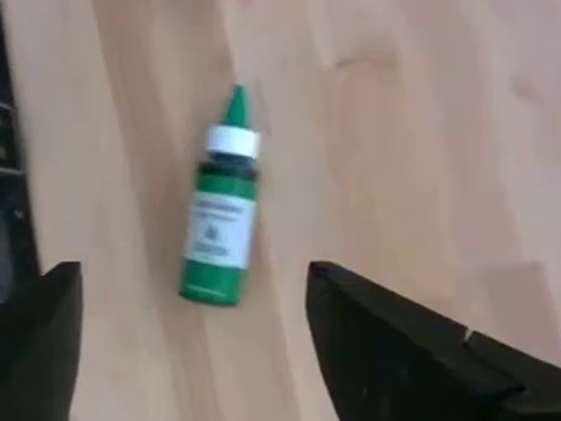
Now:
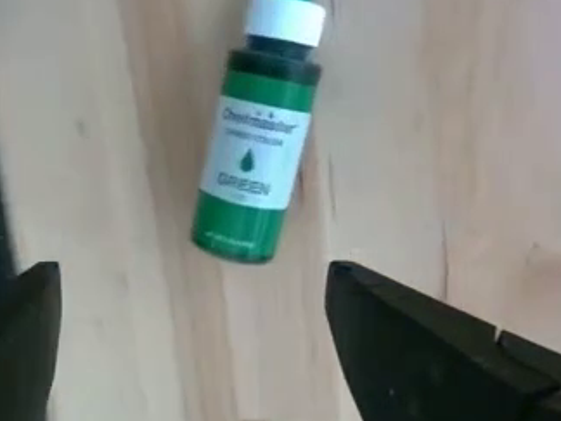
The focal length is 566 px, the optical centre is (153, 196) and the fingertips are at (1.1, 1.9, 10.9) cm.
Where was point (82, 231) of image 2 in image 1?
[100, 301]
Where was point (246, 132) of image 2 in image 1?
[211, 213]
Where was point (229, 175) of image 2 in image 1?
[200, 243]
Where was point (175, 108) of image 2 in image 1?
[164, 207]
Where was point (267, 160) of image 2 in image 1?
[226, 231]
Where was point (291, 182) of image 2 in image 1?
[245, 248]
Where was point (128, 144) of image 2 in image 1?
[133, 233]
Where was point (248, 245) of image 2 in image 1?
[219, 293]
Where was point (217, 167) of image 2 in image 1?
[192, 240]
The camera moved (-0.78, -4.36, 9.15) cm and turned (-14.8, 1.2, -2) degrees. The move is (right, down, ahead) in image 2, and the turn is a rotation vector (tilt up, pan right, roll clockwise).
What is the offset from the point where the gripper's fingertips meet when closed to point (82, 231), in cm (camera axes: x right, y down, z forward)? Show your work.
Same point in image 1: (100, 301)
Lens distortion: small
Corrected for the turn = (100, 301) rotated by (14.8, -1.2, 2) degrees = (88, 152)
Shift in y = 152 - 231 = -79 px
Pixels from centre = 152 - 196 = -44 px
Depth = (focal length * move down - pixels from centre * move ahead) / shift = (566 * (-4.36) - (-44) * 9.15) / (-79) = (-2467.76 - (-402.6)) / (-79) = -2065.16 / (-79) = 26.1 cm
Right of the camera = (x - centre x) * depth / focal length = (82 - 153) * 26.1 / 566 = -3.3 cm
Down from the camera = (y - centre y) * depth / focal length = (231 - 196) * 26.1 / 566 = 1.6 cm
Offset = (right, down, depth) - fingertips = (-3.3, 1.6, 26.1) - (1.1, 1.9, 10.9) = (-4.4, -0.3, 15.2) cm
Between the fingers? no
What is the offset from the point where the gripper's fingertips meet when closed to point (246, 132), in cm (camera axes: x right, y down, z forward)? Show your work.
Same point in image 1: (211, 213)
Lens distortion: small
Corrected for the turn = (211, 213) rotated by (14.8, -1.2, 2) degrees = (202, 67)
Shift in y = 67 - 132 = -65 px
Pixels from centre = 67 - 196 = -129 px
Depth = (focal length * move down - pixels from centre * move ahead) / shift = (566 * (-4.36) - (-129) * 9.15) / (-65) = (-2467.76 - (-1180.35)) / (-65) = -1287.41 / (-65) = 19.8 cm
Right of the camera = (x - centre x) * depth / focal length = (246 - 153) * 19.8 / 566 = 3.3 cm
Down from the camera = (y - centre y) * depth / focal length = (132 - 196) * 19.8 / 566 = -2.2 cm
Offset = (right, down, depth) - fingertips = (3.3, -2.2, 19.8) - (1.1, 1.9, 10.9) = (2.2, -4.1, 8.9) cm
Between the fingers? no
